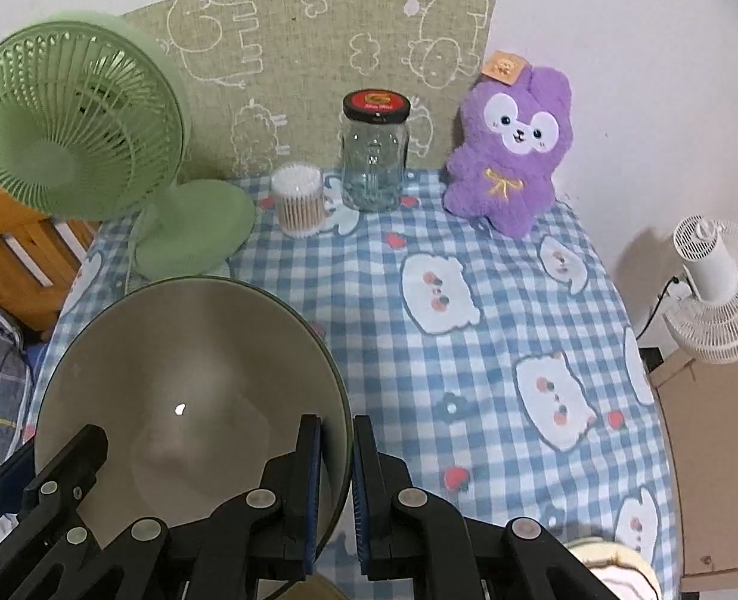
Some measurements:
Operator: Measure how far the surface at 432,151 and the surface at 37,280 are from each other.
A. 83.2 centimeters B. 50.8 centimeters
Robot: A
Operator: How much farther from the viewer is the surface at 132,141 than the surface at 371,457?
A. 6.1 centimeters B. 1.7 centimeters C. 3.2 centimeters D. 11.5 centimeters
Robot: D
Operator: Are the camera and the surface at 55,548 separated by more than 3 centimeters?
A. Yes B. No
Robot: A
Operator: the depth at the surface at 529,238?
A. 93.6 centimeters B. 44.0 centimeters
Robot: B
